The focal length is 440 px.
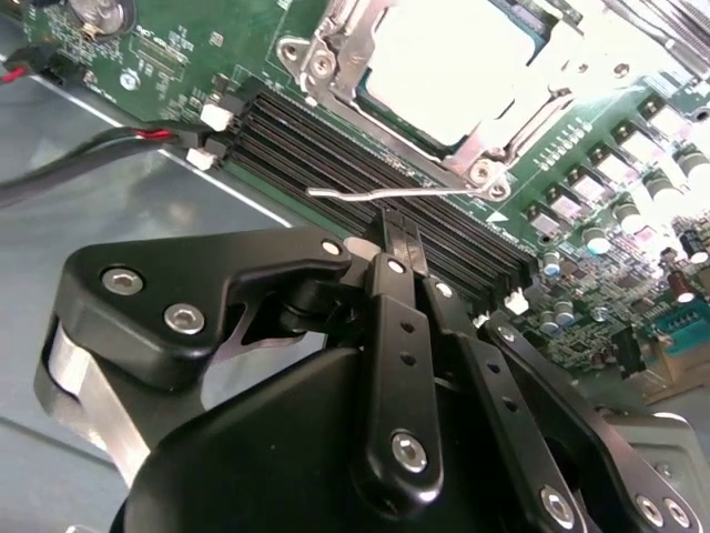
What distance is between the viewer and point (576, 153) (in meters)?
0.158

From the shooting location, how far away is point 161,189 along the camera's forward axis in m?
0.175

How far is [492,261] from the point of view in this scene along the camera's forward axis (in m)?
0.194

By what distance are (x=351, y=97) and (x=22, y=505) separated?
0.481 feet

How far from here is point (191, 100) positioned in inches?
6.90

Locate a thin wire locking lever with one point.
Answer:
[355, 195]

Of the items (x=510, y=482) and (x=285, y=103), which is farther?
(x=285, y=103)

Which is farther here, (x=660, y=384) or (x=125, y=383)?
(x=660, y=384)

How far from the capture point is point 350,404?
7.6 centimetres

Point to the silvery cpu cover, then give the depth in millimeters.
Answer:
(514, 121), 148 millimeters

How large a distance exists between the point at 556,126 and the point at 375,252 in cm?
8.0

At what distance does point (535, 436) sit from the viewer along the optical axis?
78 millimetres

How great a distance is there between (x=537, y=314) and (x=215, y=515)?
0.194 metres

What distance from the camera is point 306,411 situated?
0.071 metres

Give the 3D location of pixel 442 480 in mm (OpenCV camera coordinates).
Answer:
(13, 32, 64)

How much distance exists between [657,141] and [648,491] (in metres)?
0.116

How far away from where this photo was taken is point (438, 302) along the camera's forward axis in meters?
0.118

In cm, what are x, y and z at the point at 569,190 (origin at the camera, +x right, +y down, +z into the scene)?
(8.2, -2.8, 16.6)

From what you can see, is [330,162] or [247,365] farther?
[330,162]
